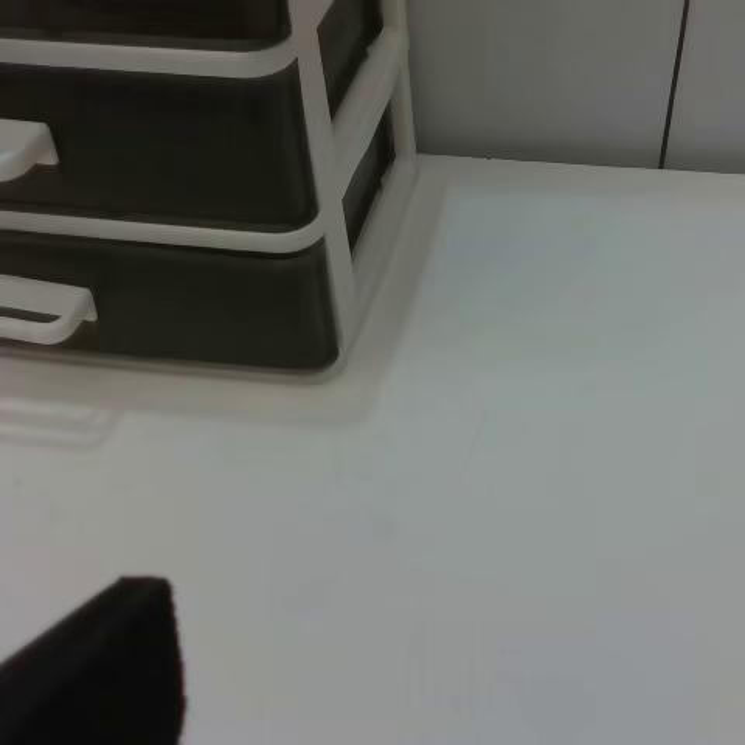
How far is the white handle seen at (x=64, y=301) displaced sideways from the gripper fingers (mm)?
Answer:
left: 220 mm
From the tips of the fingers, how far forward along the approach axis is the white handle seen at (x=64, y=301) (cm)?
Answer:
roughly 36 cm
